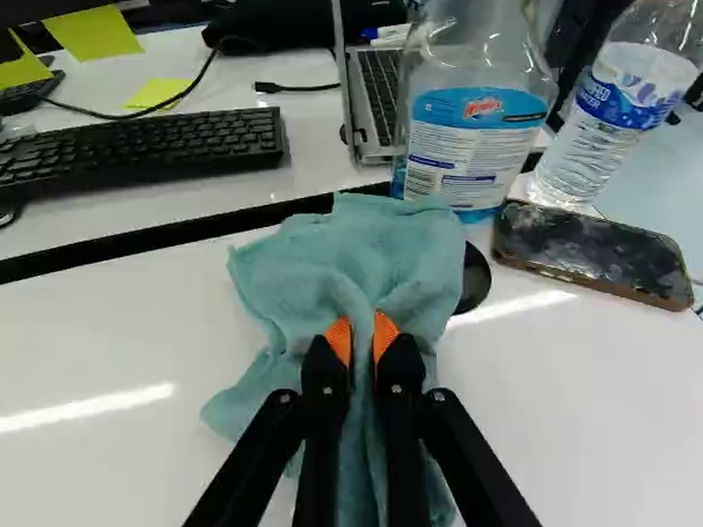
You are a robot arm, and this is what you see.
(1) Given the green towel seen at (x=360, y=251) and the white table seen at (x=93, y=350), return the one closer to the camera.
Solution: The green towel, by the look of it.
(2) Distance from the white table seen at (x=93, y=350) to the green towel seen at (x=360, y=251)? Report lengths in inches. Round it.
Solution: Around 9 in, point to point.
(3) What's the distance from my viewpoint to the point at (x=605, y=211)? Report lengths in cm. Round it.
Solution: Close to 28 cm.
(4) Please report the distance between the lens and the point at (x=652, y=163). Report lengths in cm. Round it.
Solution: Its depth is about 32 cm.
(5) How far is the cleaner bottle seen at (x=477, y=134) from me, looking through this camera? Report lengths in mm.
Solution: Around 202 mm.
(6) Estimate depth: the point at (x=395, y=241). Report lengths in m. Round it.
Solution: The point at (x=395, y=241) sits about 0.18 m away.
